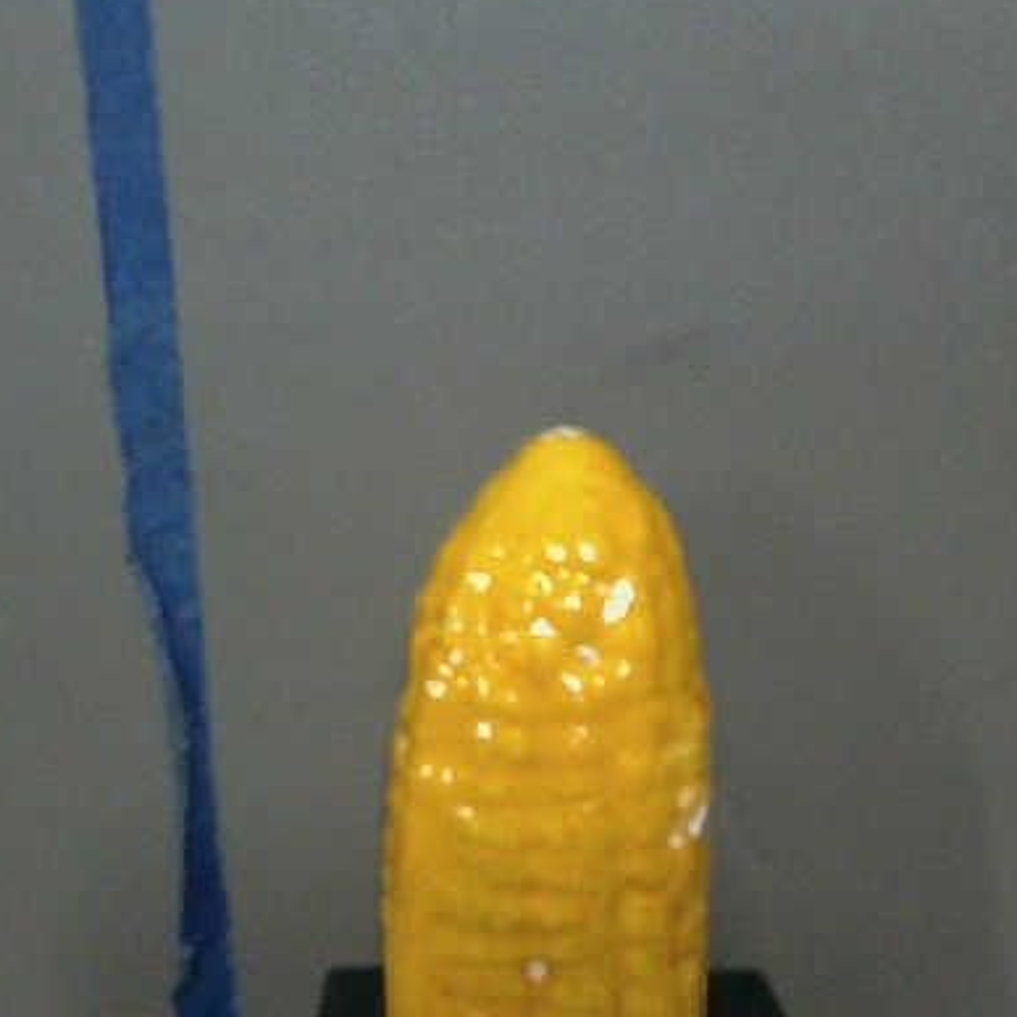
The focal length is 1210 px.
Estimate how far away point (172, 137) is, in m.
0.163
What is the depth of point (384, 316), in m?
0.165
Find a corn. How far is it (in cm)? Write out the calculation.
Pixel: (550, 781)
Opposite edges: (398, 722), (708, 722)
Size in the image = 708 - 398 = 310 px
Physical size ≈ 3.4 cm
Distance = focal length · physical size / size in the image = 1210 · 3.4 / 310 = 13.3 cm
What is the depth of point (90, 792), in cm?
17.3
